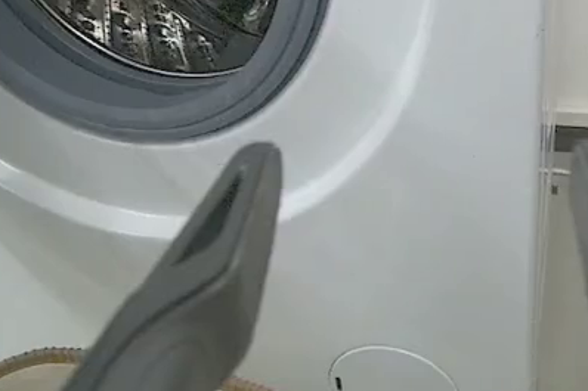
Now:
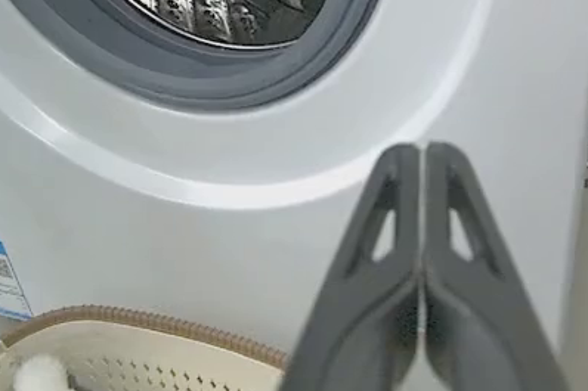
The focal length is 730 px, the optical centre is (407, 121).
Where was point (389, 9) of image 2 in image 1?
[334, 27]
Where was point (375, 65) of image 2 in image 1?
[326, 84]
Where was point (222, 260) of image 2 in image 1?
hidden
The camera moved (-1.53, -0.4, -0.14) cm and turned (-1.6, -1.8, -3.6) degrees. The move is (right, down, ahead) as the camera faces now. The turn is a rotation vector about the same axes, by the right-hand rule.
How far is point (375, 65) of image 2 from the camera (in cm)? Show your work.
Same point in image 1: (326, 84)
Lens distortion: small
Without the rotation = (326, 84) rotated by (1.6, 1.8, 3.6) degrees = (352, 59)
Parallax in x = 352 - 375 = -23 px
Pixels from centre = 352 - 407 = -55 px
Depth = (focal length * move right - pixels from centre * move ahead) / parallax = (730 * (-1.53) - (-55) * (-0.14)) / (-23) = (-1116.9 - 7.7) / (-23) = -1124.6 / (-23) = 48.9 cm
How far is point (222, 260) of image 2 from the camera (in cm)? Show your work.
Same point in image 1: hidden, so can't triangulate
Estimated depth ~ 60.9 cm
